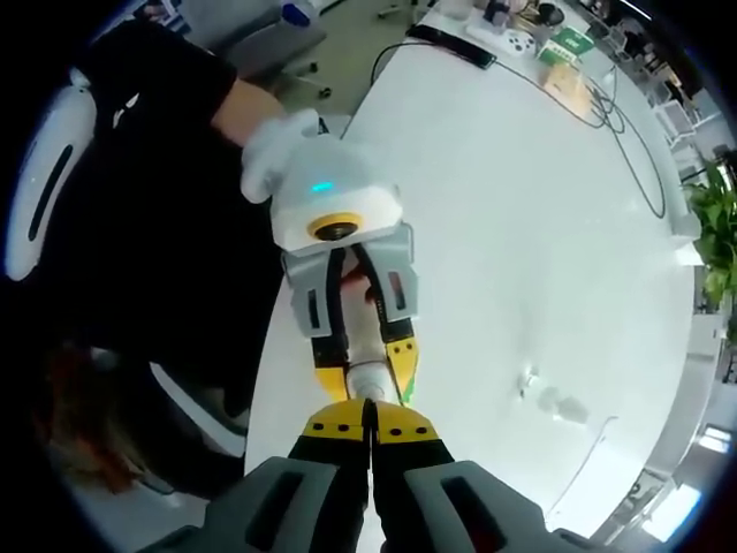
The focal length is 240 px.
Find the depth of the white table located at 519,207.
A) 0.247 metres
B) 0.153 metres
C) 0.644 metres
D) 0.399 metres
A)

Find the depth of the cover located at 546,396.
A) 0.104 metres
B) 0.193 metres
C) 0.056 metres
D) 0.356 metres
B)

Find the depth of point 454,91.
A) 0.369 metres
B) 0.538 metres
C) 0.174 metres
D) 0.253 metres
D)

Find the depth of point 485,150.
A) 0.051 metres
B) 0.147 metres
C) 0.249 metres
D) 0.087 metres
C)

Find the depth of point 302,476.
A) 0.109 metres
B) 0.051 metres
C) 0.492 metres
D) 0.231 metres
B)

Find the depth of point 485,239.
A) 0.380 metres
B) 0.241 metres
B)

Quick one: depth of point 519,334?
A) 0.238 metres
B) 0.495 metres
A)

Camera distance of point 274,214?
A) 0.067 metres
B) 0.102 metres
C) 0.154 metres
B)

